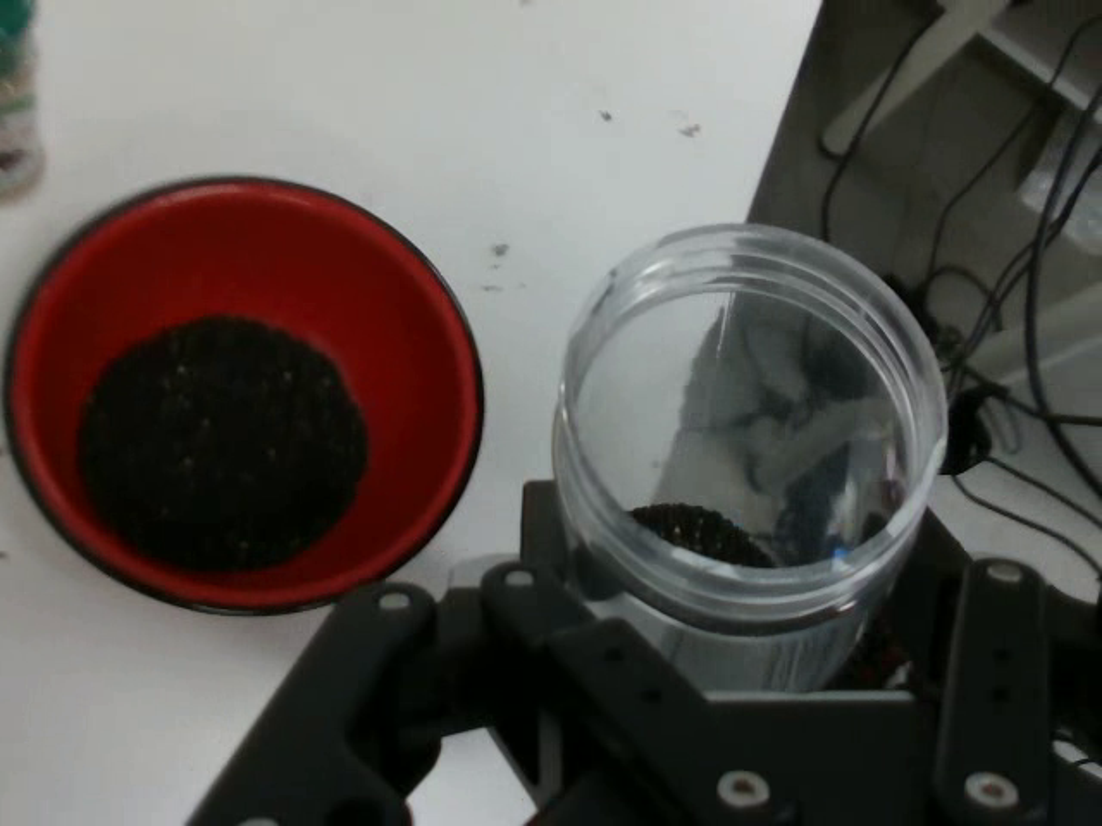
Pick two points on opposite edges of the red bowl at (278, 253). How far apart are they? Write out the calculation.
Real size ≈ 15.2 cm
Opposite edges: (244, 179), (244, 611)
Size in the image = 611 − 179 = 432 px
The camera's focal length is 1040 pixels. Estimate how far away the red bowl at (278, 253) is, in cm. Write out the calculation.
Distance = focal length × real size / size in the image = 1040 × 15.2 / 432 = 36.6 cm
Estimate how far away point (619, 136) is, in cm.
51.5
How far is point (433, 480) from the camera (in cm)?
36.8
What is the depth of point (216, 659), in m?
0.38
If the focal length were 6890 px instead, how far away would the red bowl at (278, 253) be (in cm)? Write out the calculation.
Distance = focal length × real size / size in the image = 6890 × 15.2 / 432 = 242.4 cm
